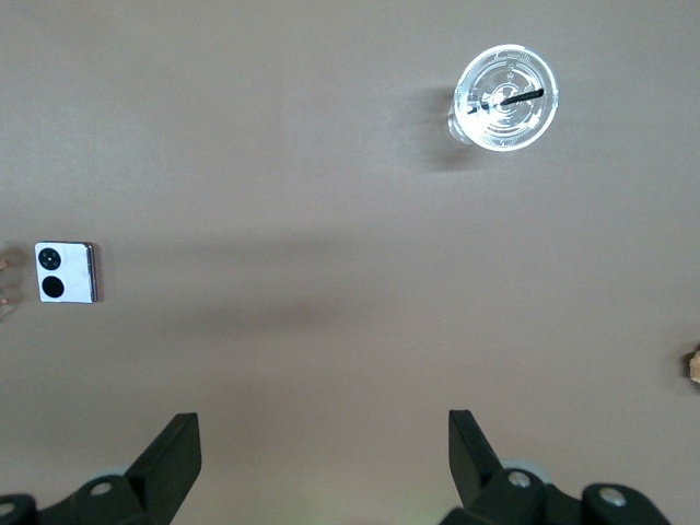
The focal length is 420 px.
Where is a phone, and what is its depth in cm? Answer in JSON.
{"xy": [63, 263], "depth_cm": 58.0}
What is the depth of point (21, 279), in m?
0.606
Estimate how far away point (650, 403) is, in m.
0.602
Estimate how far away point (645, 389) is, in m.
0.599
